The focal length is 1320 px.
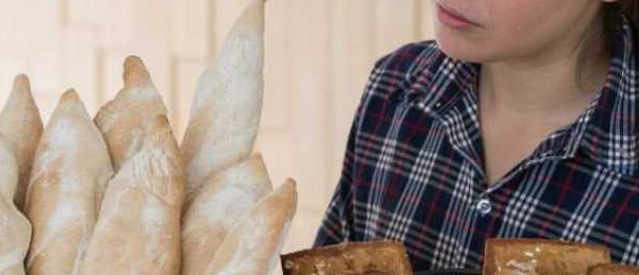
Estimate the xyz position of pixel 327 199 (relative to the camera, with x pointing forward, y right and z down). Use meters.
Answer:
(3.79, 0.02, 0.18)

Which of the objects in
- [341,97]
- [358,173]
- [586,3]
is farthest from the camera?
[341,97]

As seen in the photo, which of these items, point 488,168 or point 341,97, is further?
point 341,97

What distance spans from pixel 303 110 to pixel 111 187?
9.61 ft

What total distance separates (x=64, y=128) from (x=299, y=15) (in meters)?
2.87

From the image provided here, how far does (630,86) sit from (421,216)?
283mm

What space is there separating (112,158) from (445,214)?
2.04 ft

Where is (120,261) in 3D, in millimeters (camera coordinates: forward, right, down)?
(799, -120, 75)

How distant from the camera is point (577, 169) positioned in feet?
4.54

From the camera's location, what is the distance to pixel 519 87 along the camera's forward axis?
4.74 ft

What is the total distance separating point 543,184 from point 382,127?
273mm

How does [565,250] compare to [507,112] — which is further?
[507,112]

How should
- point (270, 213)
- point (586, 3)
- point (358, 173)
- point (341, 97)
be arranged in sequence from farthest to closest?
point (341, 97), point (358, 173), point (586, 3), point (270, 213)

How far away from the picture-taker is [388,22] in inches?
142

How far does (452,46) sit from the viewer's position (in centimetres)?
129

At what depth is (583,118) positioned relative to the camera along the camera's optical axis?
4.48 feet

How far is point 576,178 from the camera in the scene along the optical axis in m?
1.38

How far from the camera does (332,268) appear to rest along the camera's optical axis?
908mm

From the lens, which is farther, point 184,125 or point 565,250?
point 184,125

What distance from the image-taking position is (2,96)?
417 cm

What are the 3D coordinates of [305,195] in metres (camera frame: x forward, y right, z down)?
(3.81, -0.04, 0.17)

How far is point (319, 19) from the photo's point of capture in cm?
371

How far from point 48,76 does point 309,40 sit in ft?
2.88
